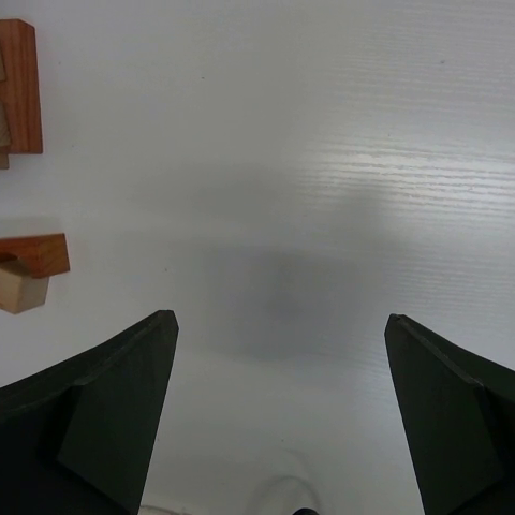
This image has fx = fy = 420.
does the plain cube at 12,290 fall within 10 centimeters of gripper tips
No

